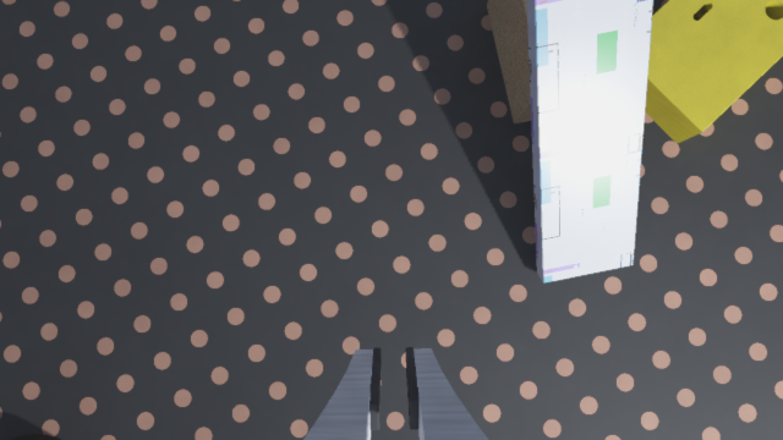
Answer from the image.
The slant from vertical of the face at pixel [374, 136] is 90°.
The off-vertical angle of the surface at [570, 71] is 55°.
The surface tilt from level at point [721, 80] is 0°.
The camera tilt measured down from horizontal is 84°.
